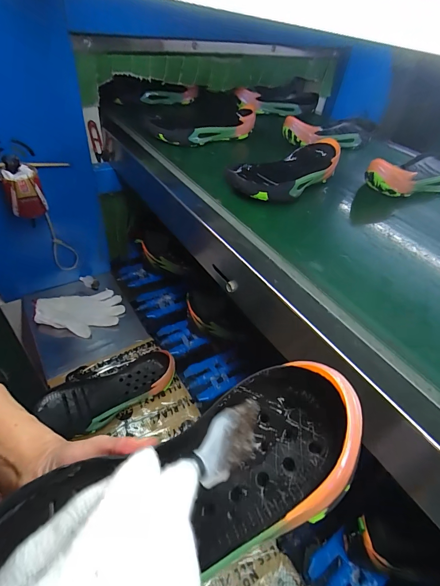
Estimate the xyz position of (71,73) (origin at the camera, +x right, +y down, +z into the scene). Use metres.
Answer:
(-0.297, -0.440, 0.628)

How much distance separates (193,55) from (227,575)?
986mm

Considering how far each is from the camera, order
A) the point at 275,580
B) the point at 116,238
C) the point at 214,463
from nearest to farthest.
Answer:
the point at 214,463 < the point at 275,580 < the point at 116,238

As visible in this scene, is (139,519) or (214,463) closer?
(139,519)

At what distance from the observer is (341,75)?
935 millimetres

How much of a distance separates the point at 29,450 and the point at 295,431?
0.753 ft

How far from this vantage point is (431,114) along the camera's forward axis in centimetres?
122.2

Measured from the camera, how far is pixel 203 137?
679mm

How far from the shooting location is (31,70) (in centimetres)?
68.1

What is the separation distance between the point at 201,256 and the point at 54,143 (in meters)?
0.566

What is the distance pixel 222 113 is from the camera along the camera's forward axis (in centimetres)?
92.2

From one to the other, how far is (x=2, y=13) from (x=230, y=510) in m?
0.906

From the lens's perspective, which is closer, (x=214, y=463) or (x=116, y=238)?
(x=214, y=463)

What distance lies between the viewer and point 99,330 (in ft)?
2.534

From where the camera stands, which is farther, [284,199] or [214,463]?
[284,199]

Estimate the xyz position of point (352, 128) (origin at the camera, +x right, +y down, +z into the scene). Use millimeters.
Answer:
(340, -423, 805)

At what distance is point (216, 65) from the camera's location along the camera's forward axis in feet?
2.430

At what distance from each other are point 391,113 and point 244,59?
32.94 inches

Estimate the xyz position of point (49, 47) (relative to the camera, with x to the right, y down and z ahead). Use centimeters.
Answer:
(-33.6, -48.4, 61.7)

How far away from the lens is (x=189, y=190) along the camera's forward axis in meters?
0.546

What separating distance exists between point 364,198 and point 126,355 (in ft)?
2.029

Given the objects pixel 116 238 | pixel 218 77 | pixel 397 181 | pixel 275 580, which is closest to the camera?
pixel 275 580

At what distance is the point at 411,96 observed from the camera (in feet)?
3.825
